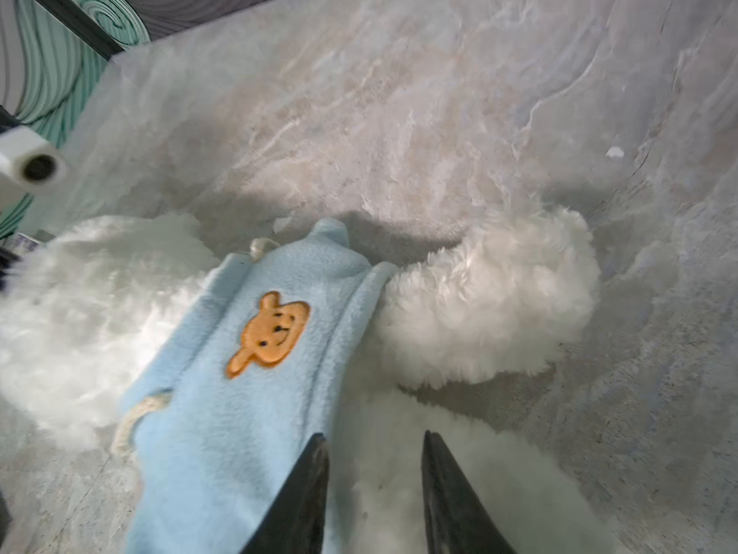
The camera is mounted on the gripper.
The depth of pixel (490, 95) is 23 centimeters.
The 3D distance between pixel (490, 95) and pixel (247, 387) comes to 24 centimeters.
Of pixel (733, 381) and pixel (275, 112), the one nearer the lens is pixel (733, 381).
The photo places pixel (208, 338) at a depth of 15 centimeters.
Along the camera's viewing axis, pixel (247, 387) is 14 centimeters out.
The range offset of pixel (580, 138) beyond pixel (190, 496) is 7 centimeters.
